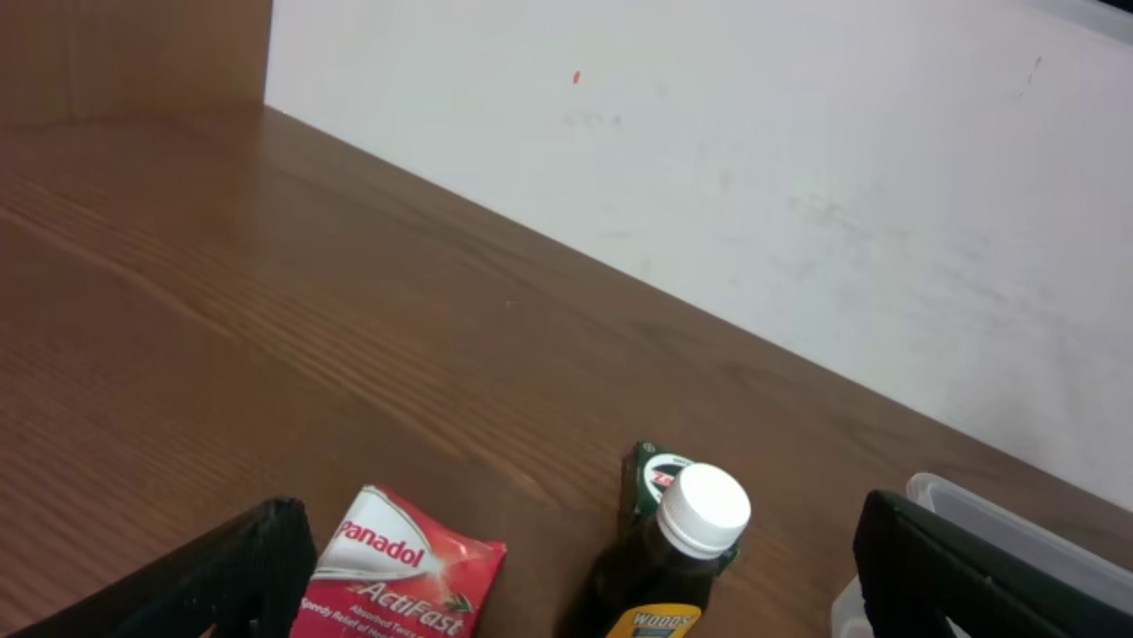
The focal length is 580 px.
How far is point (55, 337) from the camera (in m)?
0.30
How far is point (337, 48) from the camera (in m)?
0.62
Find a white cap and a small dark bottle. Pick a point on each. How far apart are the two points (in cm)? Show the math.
White cap: at (705, 505), depth ≈ 20.4 cm
Small dark bottle: at (643, 596), depth ≈ 21.7 cm
Gap in the image plane ≈ 4.3 cm
Depth gap = 21.7 − 20.4 = 1.3 cm
Distance = √(gap in the image plane² + depth gap²) = √(4.3² + 1.3²) = 4.5 cm
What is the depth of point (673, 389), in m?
0.47
